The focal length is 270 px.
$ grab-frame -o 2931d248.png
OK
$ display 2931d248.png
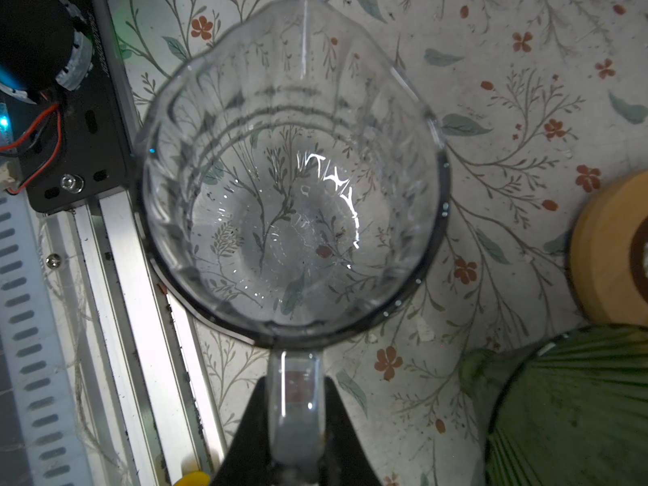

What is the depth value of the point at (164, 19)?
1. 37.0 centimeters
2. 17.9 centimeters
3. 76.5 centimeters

2

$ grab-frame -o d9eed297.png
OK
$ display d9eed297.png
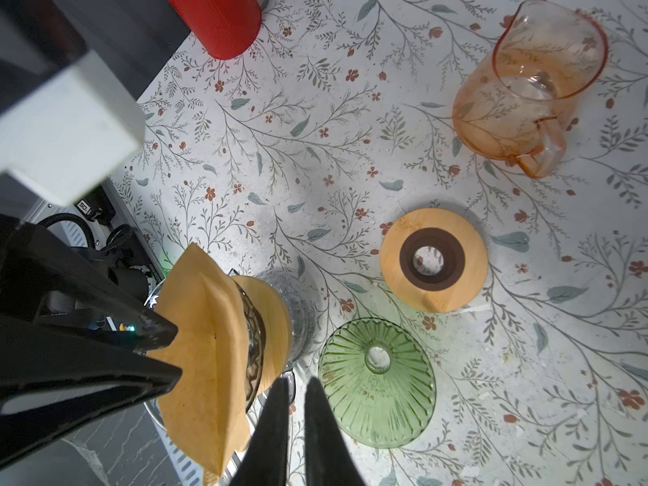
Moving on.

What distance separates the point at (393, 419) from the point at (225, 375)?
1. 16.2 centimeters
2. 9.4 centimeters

1

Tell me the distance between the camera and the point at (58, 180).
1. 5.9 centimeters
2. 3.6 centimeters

1

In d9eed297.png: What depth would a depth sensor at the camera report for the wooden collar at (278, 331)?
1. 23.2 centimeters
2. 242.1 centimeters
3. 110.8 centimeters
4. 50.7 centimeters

1

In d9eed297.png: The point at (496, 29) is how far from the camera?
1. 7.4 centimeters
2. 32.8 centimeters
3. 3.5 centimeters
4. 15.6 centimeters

2

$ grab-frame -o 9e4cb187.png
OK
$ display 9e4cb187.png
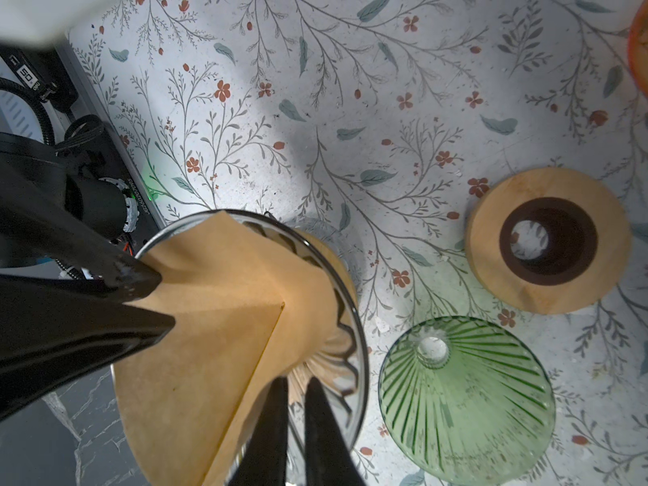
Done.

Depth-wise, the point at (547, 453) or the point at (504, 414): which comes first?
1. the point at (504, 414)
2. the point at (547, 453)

1

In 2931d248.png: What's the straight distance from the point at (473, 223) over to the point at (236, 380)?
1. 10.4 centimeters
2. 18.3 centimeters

2

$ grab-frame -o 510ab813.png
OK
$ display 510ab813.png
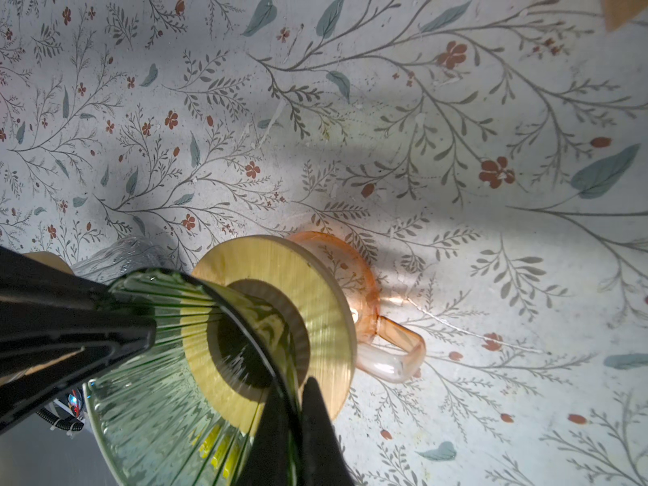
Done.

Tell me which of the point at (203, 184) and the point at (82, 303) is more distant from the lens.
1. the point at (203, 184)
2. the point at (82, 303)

1

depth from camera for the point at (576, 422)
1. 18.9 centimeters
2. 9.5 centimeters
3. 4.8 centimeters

1

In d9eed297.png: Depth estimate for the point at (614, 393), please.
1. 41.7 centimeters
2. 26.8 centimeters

2

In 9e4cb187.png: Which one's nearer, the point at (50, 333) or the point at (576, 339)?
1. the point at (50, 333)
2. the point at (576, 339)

1

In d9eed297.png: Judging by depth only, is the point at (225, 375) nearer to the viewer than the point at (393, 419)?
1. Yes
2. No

1

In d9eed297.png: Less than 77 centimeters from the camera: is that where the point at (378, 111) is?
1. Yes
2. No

1

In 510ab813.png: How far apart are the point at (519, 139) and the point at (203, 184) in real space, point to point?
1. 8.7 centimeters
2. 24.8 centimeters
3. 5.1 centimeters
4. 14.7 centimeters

2

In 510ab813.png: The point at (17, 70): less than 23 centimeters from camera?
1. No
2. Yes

1

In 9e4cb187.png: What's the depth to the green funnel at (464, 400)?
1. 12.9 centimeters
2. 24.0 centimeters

2

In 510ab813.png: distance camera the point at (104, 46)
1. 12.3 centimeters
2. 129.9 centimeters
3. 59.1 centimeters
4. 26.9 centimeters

4

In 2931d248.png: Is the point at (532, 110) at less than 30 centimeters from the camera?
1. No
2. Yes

2

